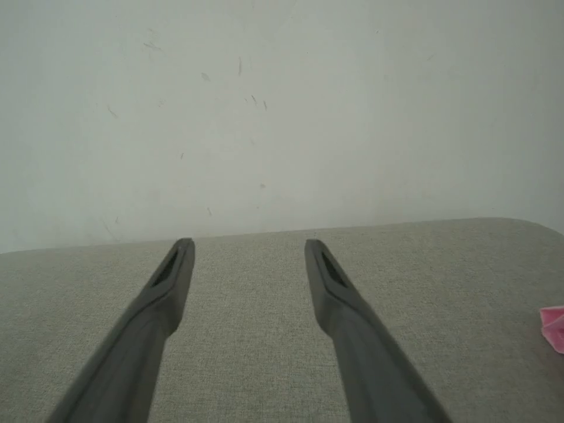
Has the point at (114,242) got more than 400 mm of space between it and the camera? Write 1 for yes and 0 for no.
1
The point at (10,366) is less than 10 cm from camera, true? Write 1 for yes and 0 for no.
0
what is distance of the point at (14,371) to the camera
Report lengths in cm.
24.8 cm
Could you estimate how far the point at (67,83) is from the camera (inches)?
19.9 in
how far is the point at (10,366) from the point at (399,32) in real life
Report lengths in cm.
65.8 cm
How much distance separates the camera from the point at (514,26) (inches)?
17.7 in
